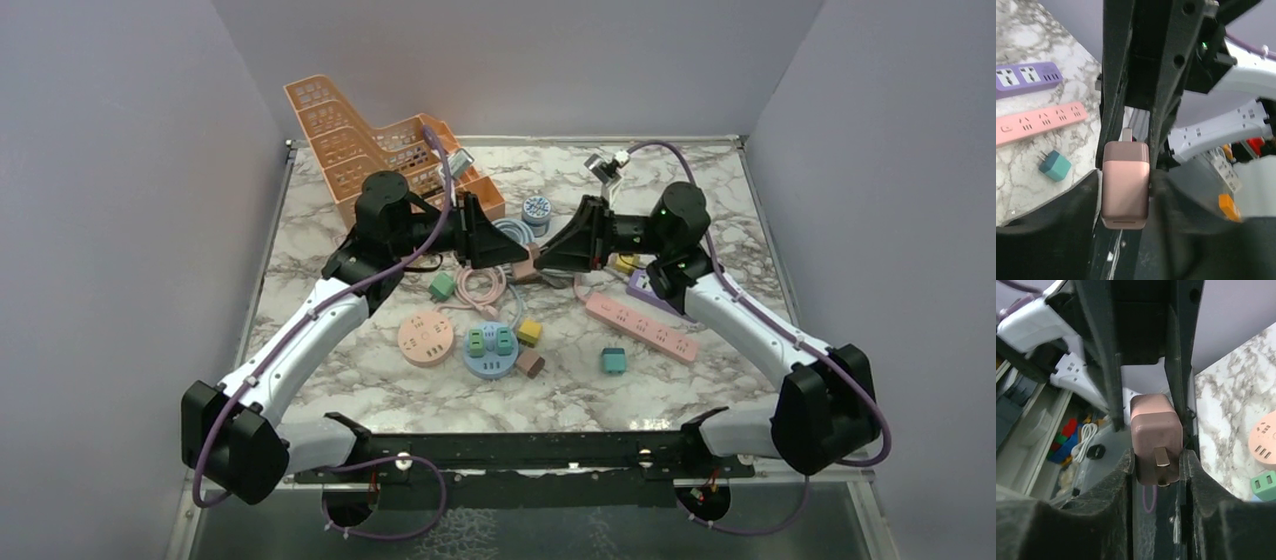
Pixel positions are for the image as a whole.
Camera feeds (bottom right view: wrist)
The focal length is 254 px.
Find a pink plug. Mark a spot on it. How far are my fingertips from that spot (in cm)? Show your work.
Where the fingertips would meet: pixel (1162, 453), depth ≈ 14.9 cm
Pink plug: pixel (1156, 432), depth ≈ 12.9 cm
Forward = object depth - fingertip depth = 12.9 - 14.9 = -2.0 cm
Right of the fingertips ≈ -0.2 cm
Down from the fingertips ≈ -1.3 cm
Distance = sqrt(forward^2 + right^2 + down^2) = sqrt((-2.0)^2 + (-0.2)^2 + (-1.3)^2) = 2.4 cm
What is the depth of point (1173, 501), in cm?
54.9
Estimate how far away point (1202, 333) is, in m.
0.719
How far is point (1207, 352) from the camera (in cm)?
76.2
